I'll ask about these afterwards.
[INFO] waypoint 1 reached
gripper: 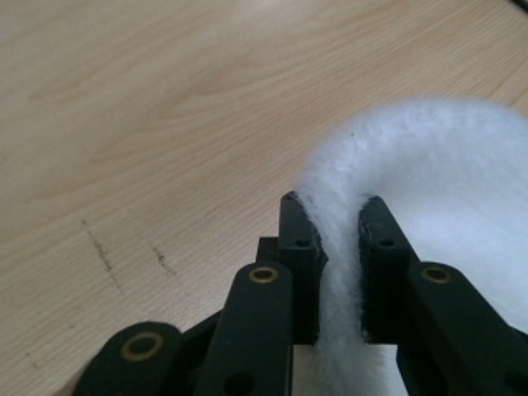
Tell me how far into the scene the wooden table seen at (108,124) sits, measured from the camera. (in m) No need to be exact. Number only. 0.19
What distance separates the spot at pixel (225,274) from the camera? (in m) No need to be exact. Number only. 0.16
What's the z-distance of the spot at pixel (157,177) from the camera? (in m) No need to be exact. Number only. 0.18
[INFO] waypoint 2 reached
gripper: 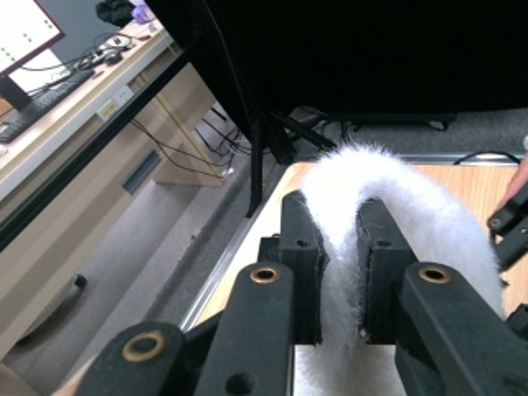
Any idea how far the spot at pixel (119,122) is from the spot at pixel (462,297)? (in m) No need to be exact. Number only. 1.18
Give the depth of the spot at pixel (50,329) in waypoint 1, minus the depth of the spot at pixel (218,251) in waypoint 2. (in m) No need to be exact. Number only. -1.43
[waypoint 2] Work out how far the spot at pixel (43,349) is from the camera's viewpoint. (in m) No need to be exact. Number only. 1.68
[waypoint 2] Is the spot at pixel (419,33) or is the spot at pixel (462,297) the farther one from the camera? spot at pixel (419,33)
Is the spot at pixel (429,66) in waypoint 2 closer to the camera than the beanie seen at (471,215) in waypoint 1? No.
